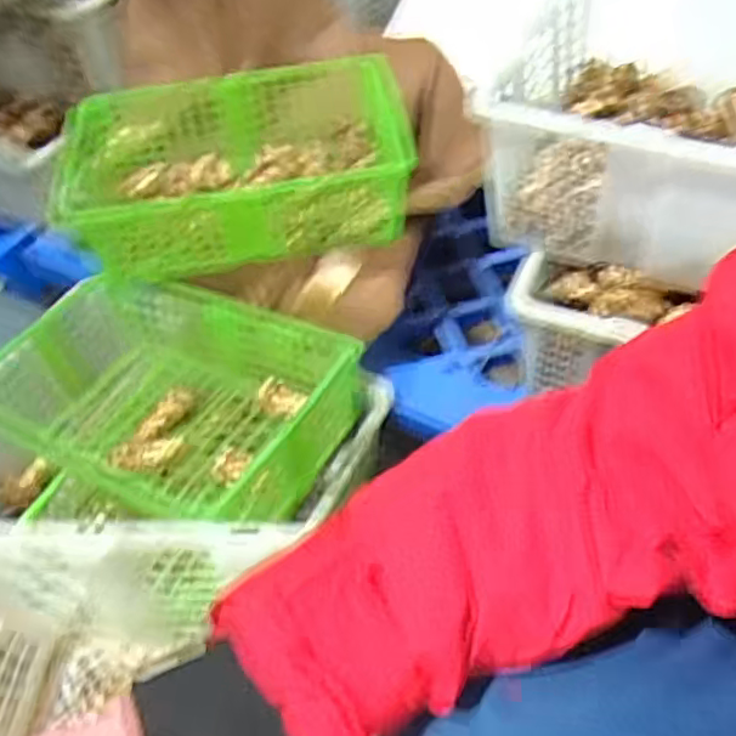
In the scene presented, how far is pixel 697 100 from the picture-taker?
0.780 m

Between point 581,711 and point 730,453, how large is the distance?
13.3cm

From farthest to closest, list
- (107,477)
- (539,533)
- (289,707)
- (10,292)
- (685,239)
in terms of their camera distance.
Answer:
(10,292), (107,477), (685,239), (539,533), (289,707)

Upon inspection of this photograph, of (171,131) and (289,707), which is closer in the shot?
(289,707)

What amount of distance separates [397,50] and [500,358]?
0.508 meters

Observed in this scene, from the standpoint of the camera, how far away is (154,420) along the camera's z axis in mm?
714

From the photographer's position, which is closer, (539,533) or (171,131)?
(539,533)

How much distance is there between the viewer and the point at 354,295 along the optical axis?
0.788 metres

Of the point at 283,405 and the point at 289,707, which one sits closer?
the point at 289,707

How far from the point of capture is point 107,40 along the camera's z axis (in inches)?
34.34

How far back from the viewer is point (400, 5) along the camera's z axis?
1.301 metres

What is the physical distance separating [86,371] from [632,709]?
647 millimetres

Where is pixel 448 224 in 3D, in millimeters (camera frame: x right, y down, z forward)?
(112, -199, 997)

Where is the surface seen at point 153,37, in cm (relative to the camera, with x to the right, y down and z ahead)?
(-26.0, -40.1, 87.5)

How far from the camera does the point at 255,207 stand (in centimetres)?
68.5

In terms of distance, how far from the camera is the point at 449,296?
96.5 centimetres

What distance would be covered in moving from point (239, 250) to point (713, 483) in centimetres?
54.3

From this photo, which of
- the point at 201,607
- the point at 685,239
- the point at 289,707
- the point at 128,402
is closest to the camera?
the point at 289,707

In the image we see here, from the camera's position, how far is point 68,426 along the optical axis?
75.8 cm

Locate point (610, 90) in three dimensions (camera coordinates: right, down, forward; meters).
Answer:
(0.269, -0.308, 0.800)

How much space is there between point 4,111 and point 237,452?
0.694m

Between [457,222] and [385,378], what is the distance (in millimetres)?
288

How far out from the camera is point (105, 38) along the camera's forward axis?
0.867 metres
